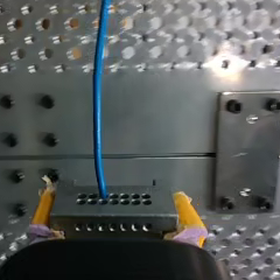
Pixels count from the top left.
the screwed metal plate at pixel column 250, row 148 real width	5.0 centimetres
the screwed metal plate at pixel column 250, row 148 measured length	9.8 centimetres
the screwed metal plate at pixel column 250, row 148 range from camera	27.4 centimetres
